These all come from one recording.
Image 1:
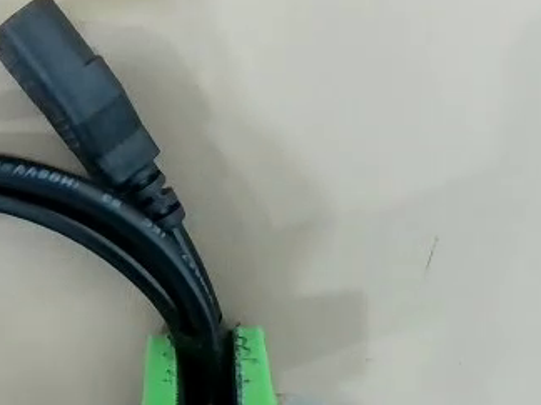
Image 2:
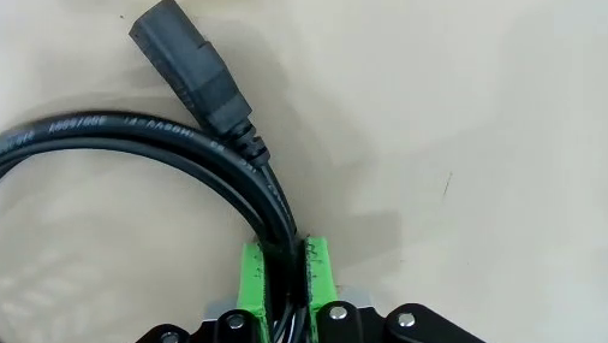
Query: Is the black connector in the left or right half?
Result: left
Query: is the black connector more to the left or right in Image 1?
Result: left
